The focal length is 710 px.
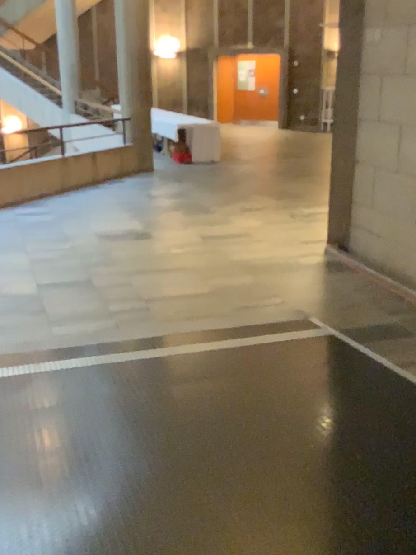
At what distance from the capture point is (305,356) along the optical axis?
14.2 ft

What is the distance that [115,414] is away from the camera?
11.6 feet

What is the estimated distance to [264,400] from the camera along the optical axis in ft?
12.0

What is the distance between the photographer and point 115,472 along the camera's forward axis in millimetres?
2961

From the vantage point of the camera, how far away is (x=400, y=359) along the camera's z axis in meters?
4.39

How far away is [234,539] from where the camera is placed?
245 centimetres

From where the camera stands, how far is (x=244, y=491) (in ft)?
9.09

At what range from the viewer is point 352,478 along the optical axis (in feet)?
9.33

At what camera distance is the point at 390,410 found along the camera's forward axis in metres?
3.52

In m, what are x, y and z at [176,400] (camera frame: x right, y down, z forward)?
(-0.16, 0.65, 3.70)
